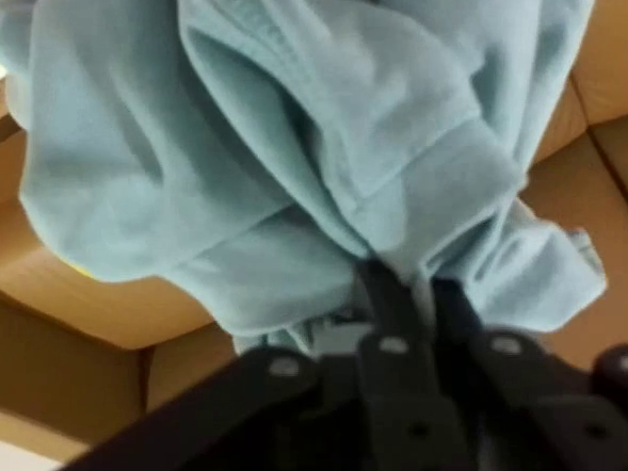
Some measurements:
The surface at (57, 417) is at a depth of 60 inches.
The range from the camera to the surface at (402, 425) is 4 inches.
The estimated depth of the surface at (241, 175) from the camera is 7 inches.
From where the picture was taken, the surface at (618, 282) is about 57 inches away.
